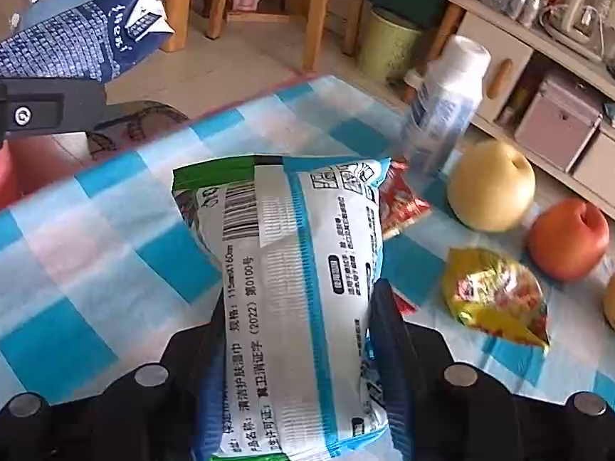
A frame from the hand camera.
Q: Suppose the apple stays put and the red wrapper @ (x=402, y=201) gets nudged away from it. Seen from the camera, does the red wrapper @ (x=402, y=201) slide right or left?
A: left
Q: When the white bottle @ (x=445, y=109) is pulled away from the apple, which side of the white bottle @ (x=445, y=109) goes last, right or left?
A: right
